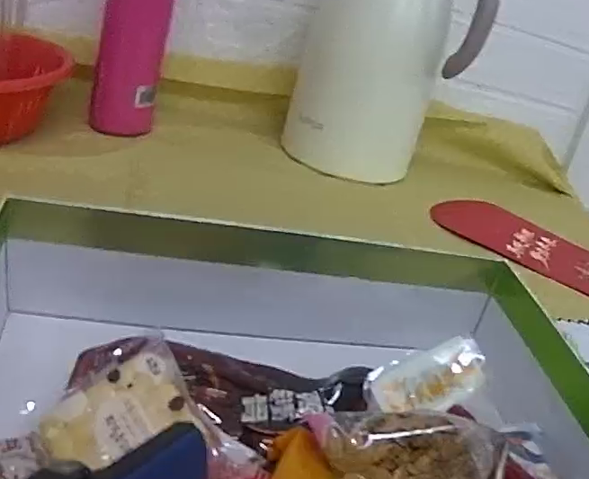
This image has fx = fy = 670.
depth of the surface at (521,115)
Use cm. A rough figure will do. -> Approximately 77 cm.
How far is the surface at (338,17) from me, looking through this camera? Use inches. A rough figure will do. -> It's 23 in away.
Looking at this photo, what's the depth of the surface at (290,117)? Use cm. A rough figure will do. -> 65 cm from the camera.
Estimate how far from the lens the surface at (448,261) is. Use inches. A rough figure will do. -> It's 14 in away.
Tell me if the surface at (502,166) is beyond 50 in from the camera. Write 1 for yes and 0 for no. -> 0
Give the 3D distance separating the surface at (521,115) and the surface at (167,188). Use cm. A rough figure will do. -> Estimated: 46 cm.
